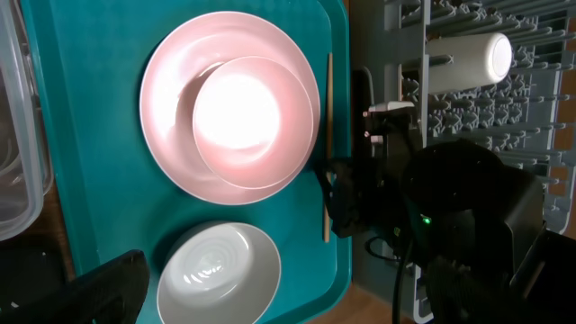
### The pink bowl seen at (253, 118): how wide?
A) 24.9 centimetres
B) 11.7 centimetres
B) 11.7 centimetres

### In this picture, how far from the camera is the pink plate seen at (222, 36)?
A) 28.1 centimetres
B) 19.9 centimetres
A) 28.1 centimetres

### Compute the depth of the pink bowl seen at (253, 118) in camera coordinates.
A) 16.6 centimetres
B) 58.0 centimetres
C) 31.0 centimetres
C) 31.0 centimetres

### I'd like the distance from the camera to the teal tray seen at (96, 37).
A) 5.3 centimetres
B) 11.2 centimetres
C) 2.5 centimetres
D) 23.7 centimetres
D) 23.7 centimetres

